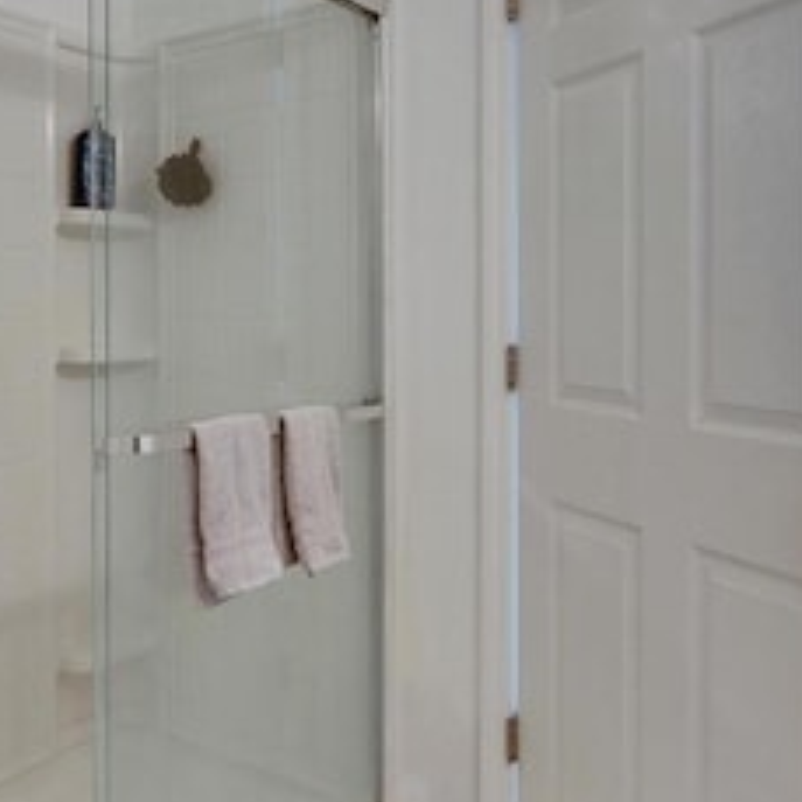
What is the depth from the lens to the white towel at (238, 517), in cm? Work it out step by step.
Edges: (229, 415), (245, 592)
Real size parallel to the image plane ≈ 30.7 cm
Size in pixels = √((245 − 229)² + (592 − 415)²) = 178 px
Focal length ≈ 970 px
Distance = focal length × real size / size in pixels = 970 × 30.7 / 178 = 167.3 cm
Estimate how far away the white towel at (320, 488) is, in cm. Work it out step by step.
Edges: (307, 405), (321, 571)
Real size parallel to the image plane ≈ 31.3 cm
Size in pixels = √((321 − 307)² + (571 − 405)²) = 167 px
Distance = focal length × real size / size in pixels = 970 × 31.3 / 167 = 181.8 cm
